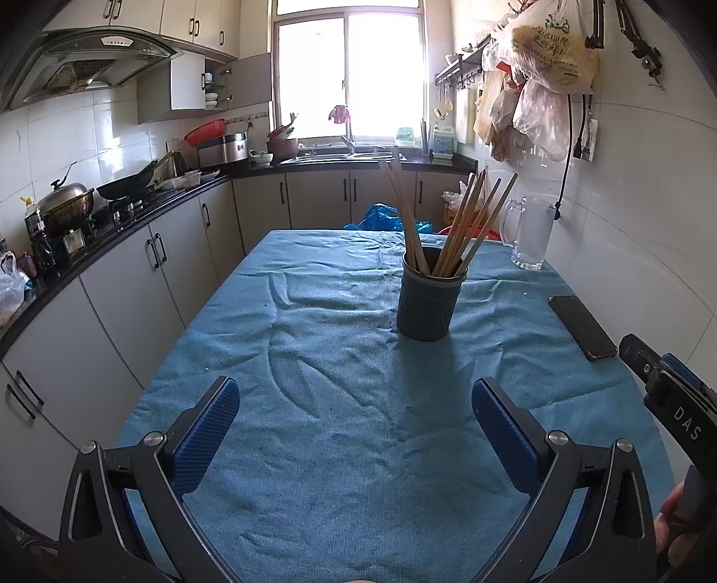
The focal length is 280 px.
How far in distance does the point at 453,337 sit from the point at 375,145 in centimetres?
182.9

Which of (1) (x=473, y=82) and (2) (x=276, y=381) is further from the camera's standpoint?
(1) (x=473, y=82)

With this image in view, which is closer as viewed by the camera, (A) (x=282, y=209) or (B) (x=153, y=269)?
(B) (x=153, y=269)

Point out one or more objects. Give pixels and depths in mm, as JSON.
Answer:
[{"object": "blue tablecloth", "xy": [323, 359], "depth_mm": 331}, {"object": "dark grey perforated utensil holder", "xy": [428, 302], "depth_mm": 320}]

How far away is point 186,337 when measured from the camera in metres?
0.349

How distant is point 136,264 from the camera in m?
0.790

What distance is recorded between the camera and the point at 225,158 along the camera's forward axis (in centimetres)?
135.0

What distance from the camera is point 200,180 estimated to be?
3.957ft

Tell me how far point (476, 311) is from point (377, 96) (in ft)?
6.382

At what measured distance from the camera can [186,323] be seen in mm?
1148

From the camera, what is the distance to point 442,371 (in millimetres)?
314

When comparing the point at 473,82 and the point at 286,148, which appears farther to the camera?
the point at 286,148

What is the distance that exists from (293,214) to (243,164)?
497mm

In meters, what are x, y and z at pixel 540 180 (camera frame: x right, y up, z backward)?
(0.626, 0.405, -0.722)

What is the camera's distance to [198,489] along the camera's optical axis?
0.588 ft

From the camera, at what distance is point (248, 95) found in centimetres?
154.9

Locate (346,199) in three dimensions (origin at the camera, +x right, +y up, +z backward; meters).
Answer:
(-0.058, 0.564, -1.500)

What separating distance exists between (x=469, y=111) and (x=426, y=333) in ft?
4.997
